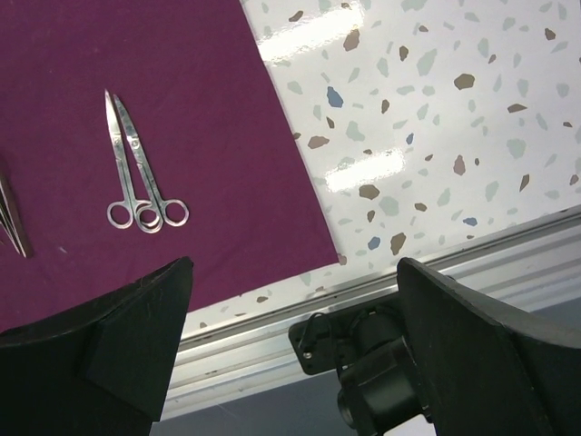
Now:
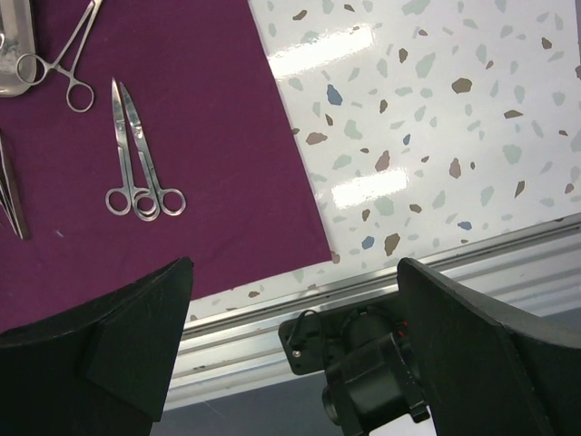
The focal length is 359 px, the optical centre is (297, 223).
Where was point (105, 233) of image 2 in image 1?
[109, 247]
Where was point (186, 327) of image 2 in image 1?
[195, 332]
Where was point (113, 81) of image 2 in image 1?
[107, 94]
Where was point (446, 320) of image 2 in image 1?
on the gripper
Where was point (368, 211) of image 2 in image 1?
[373, 212]
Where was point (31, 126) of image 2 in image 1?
[25, 144]
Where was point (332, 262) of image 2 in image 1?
[339, 263]
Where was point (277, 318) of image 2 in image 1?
[286, 321]
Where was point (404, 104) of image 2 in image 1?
[406, 102]
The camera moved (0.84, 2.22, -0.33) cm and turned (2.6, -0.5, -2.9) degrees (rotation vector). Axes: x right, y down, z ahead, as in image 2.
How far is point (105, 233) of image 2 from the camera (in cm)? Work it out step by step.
Same point in image 1: (109, 247)
Lens distortion: small
With the camera's turn undone = (109, 247) rotated by (-2.6, 0.5, 2.9) degrees = (111, 254)
Parallax in y = 254 - 233 = 21 px
Pixels from centre = 254 - 223 = 31 px
Depth = (focal length * move down - pixels from centre * move ahead) / parallax = (359 * 2.22 - 31 * (-0.33)) / 21 = (796.98 - (-10.23)) / 21 = 807.21 / 21 = 38.4 cm
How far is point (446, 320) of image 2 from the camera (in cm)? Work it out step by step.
Same point in image 1: it moves with the camera, so can't triangulate
Depth by eye: about 10.1 cm
